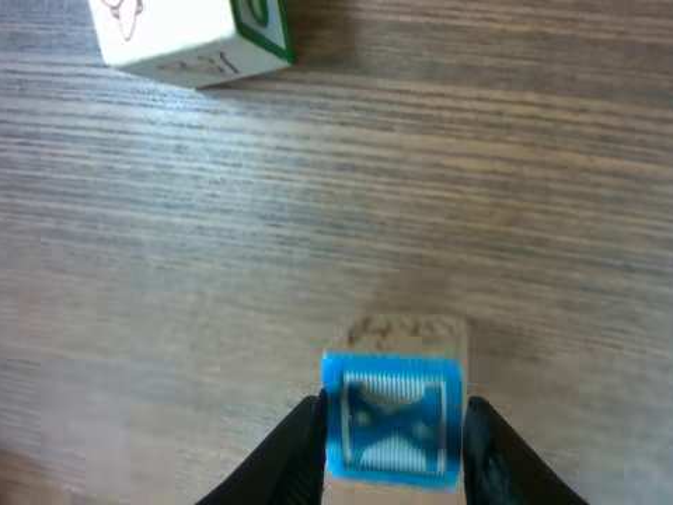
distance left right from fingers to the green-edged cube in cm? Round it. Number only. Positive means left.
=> 4
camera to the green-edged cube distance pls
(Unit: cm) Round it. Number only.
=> 9
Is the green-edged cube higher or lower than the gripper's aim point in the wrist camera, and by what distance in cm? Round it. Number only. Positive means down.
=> -7
